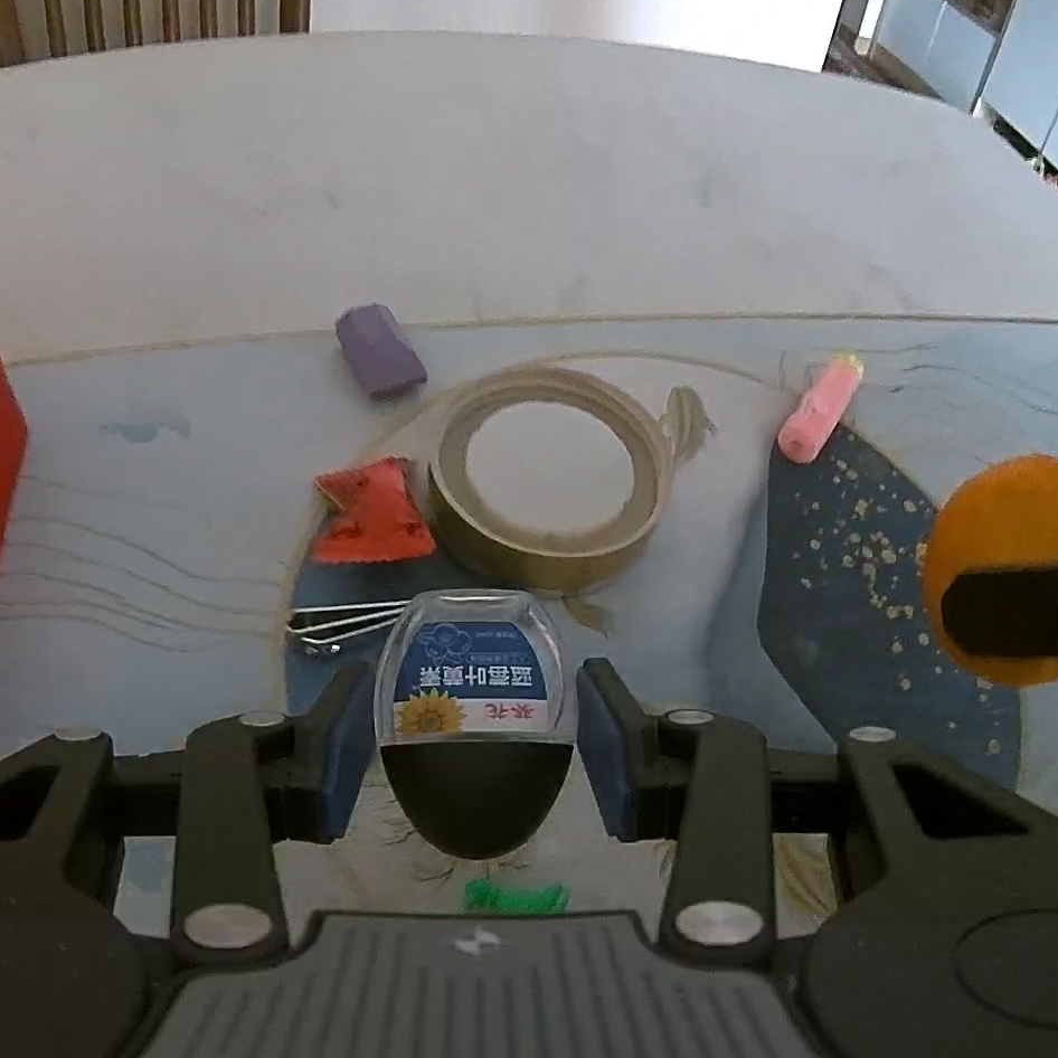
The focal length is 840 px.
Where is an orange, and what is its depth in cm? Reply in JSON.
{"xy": [1021, 540], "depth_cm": 15.0}
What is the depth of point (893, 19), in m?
2.365
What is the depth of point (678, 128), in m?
0.447
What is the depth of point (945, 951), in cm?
4.9
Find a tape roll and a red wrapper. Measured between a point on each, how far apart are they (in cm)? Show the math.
Tape roll: pixel (551, 487), depth ≈ 25.4 cm
Red wrapper: pixel (372, 512), depth ≈ 23.8 cm
Offset across the image ≈ 5.3 cm
Depth offset = 25.4 - 23.8 = 1.6 cm
Total distance = √(offset across the image² + depth offset²) = √(5.3² + 1.6²) = 5.5 cm
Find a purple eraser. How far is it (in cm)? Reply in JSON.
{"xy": [380, 350], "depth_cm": 29.3}
